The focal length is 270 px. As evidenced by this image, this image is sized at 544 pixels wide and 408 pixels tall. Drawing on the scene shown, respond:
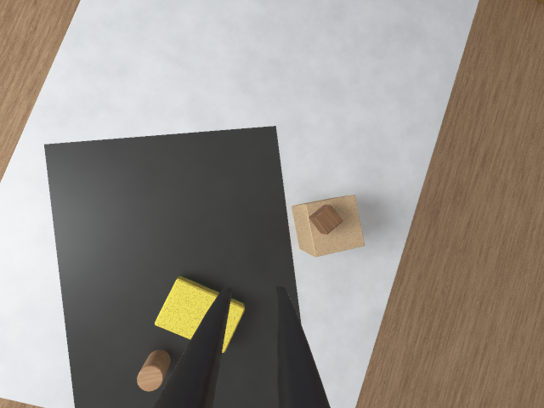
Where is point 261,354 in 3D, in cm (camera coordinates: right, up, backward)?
(-1.6, -23.1, -41.7)

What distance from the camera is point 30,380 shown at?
36.9 centimetres

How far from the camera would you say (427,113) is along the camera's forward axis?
1.557ft

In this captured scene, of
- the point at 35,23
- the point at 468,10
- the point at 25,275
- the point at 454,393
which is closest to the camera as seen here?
the point at 25,275

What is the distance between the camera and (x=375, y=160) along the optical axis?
1.498 ft

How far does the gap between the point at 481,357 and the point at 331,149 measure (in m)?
1.814

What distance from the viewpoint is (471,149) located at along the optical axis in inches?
61.67

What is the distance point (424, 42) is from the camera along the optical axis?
1.568 feet

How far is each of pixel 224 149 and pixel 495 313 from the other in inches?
75.13

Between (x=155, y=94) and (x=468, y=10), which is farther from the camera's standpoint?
(x=468, y=10)

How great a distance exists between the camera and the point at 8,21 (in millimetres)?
1220

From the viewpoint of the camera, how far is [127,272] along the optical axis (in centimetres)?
39.1

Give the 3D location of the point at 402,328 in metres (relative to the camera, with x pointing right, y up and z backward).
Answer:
(0.707, -0.674, -1.465)

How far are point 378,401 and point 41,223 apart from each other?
1713mm

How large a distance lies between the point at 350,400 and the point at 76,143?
57.5cm

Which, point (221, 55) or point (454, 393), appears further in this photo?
point (454, 393)

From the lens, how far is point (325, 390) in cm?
43.1

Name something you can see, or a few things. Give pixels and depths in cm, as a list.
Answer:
- box [337, 236]: 35.5 cm
- sponge [193, 308]: 37.8 cm
- block [325, 218]: 32.6 cm
- cylinder [154, 371]: 35.2 cm
